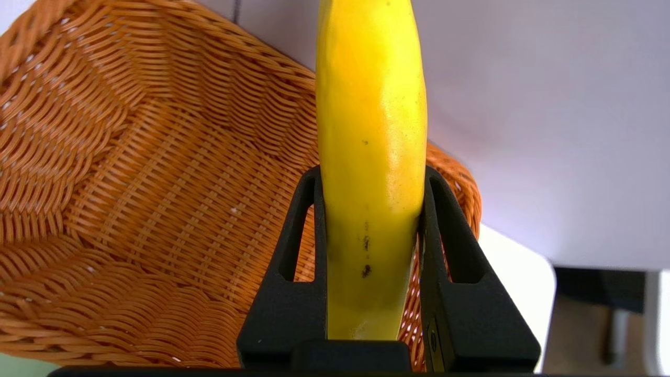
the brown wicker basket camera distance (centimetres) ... 24
